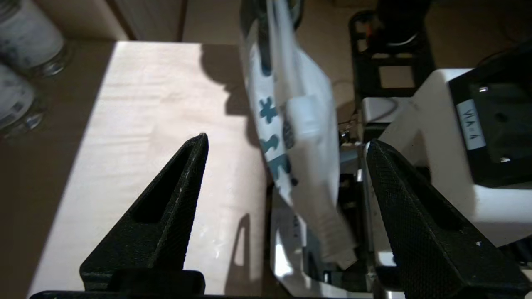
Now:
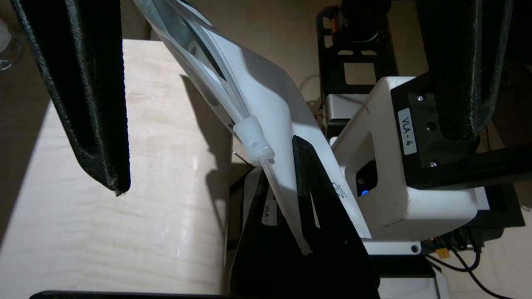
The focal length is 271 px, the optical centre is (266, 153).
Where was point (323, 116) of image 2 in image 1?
[359, 122]
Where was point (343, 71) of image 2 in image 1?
[378, 75]
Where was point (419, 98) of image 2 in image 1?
[483, 89]
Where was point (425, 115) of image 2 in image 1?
[492, 106]
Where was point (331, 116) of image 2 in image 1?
[367, 120]
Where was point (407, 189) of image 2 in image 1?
[474, 187]
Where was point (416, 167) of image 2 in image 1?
[485, 162]
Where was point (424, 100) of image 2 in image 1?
[489, 91]
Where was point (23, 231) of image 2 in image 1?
[68, 227]
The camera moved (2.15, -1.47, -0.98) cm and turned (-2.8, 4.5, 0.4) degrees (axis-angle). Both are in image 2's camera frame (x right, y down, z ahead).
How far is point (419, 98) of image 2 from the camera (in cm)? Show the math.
In image 1: (483, 89)
Lens distortion: small
Without the rotation = (483, 89) rotated by (2.8, -4.5, -0.4) degrees = (452, 78)
Shift in x = 452 − 419 = 33 px
Pixels from centre = 452 − 266 = 186 px
Depth = (focal length × move right − pixels from centre × move ahead) ÷ shift = (271 × 2.15 − 186 × (-0.98)) ÷ 33 = (582.65 − (-182.28)) ÷ 33 = 764.93 ÷ 33 = 23.2 cm
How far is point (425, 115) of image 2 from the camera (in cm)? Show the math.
In image 1: (492, 106)
Lens distortion: small
Without the rotation = (492, 106) rotated by (2.8, -4.5, -0.4) degrees = (460, 94)
Shift in x = 460 − 425 = 35 px
Pixels from centre = 460 − 266 = 194 px
Depth = (focal length × move right − pixels from centre × move ahead) ÷ shift = (271 × 2.15 − 194 × (-0.98)) ÷ 35 = (582.65 − (-190.12)) ÷ 35 = 772.77 ÷ 35 = 22.1 cm
